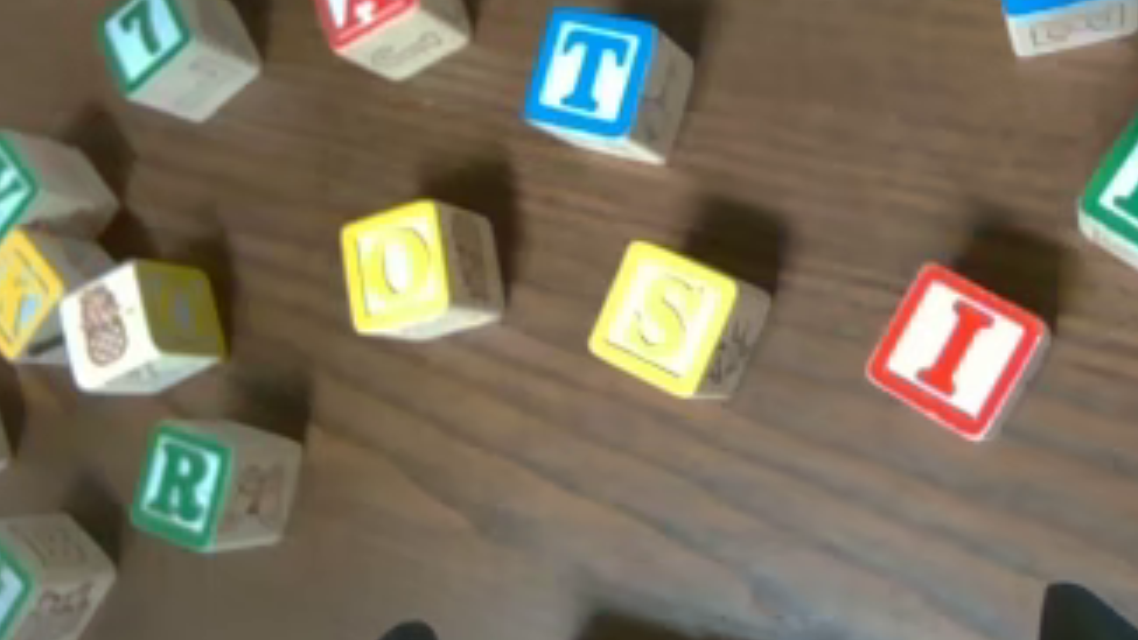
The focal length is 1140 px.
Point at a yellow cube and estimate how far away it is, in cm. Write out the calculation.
Position in the image: (688, 313)
Edge pixels: (611, 297), (749, 356)
Apparent span = √((749 - 611)² + (356 - 297)²) = 150 px
True span ≈ 3.8 cm
Depth = focal length × true span / apparent span = 1140 × 3.8 / 150 = 28.9 cm
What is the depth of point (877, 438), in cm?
28.1
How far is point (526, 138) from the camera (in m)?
0.323
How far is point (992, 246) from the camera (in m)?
0.277
